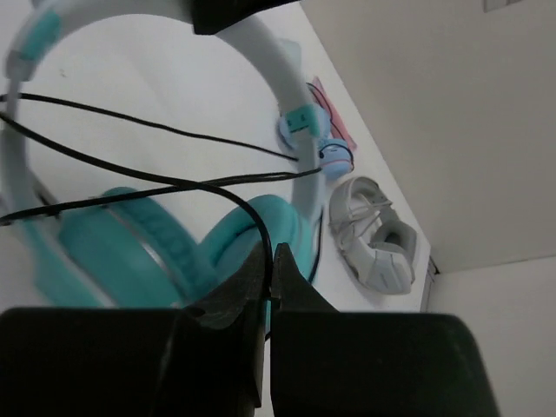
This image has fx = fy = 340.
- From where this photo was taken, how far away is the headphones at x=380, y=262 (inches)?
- 22.1 inches.
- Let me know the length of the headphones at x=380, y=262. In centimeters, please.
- 22.3 centimeters.
